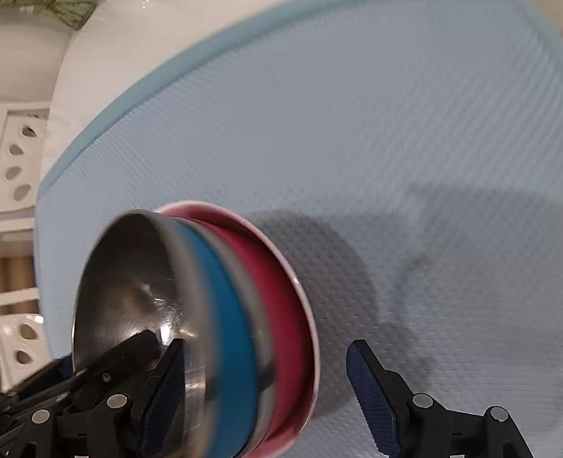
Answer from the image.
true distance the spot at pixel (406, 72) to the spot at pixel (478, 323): 0.144 m
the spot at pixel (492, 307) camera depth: 0.110 m
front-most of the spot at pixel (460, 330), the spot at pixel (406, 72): the spot at pixel (460, 330)
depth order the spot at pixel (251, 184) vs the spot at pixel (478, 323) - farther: the spot at pixel (251, 184)
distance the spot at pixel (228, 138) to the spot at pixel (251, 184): 0.039 m
